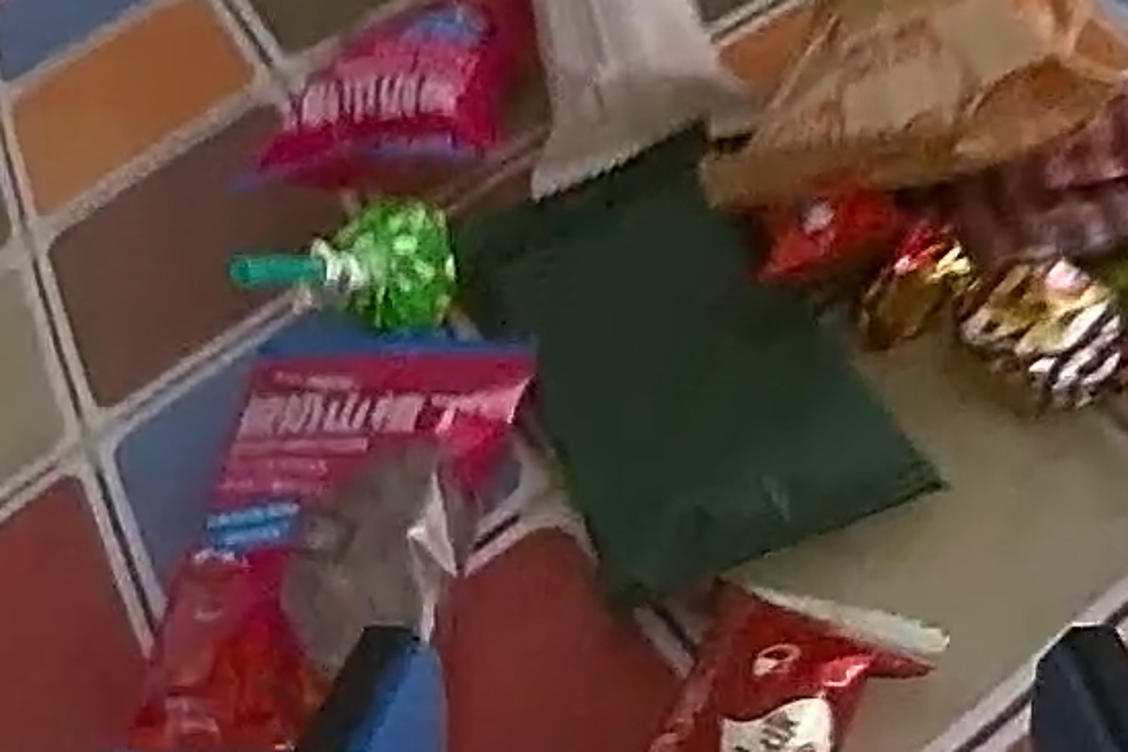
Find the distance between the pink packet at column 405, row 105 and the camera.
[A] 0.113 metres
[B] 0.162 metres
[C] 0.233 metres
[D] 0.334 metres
[C] 0.233 metres
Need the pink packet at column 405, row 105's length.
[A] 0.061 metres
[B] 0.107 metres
[A] 0.061 metres
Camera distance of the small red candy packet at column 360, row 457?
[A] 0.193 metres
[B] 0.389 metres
[A] 0.193 metres
